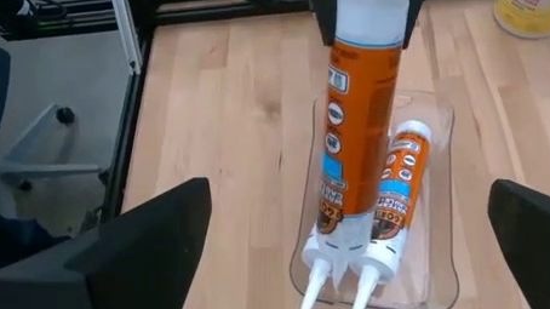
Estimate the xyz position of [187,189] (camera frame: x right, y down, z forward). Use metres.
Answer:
(-0.021, 0.009, 0.100)

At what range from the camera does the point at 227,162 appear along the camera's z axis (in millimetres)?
590

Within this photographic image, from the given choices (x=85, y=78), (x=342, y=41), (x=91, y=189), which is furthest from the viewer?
(x=85, y=78)

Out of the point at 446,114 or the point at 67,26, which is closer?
the point at 446,114

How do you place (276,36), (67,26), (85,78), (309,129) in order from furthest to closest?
(85,78) → (67,26) → (276,36) → (309,129)

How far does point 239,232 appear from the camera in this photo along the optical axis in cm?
54.1

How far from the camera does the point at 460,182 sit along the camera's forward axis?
513 millimetres

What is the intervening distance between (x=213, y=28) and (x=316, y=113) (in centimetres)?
26.1

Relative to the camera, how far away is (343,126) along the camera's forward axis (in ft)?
0.903

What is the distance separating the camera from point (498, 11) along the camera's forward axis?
23.37 inches

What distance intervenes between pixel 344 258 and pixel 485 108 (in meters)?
0.350

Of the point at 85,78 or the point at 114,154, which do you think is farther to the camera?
the point at 85,78

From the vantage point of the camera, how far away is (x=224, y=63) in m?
0.669

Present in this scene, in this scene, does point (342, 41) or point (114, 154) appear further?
point (114, 154)

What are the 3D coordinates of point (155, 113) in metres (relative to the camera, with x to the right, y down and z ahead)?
(-0.190, -0.067, 0.651)

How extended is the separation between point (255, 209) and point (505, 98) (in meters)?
0.401

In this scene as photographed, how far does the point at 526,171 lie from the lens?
50.2cm

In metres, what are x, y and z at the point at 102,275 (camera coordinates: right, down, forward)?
(-0.028, 0.020, 0.067)

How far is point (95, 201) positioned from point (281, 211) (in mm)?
1173

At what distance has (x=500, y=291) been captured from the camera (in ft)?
1.458

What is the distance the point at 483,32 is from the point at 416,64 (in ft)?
0.428

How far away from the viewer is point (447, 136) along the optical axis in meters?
0.544

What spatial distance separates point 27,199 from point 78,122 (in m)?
0.338
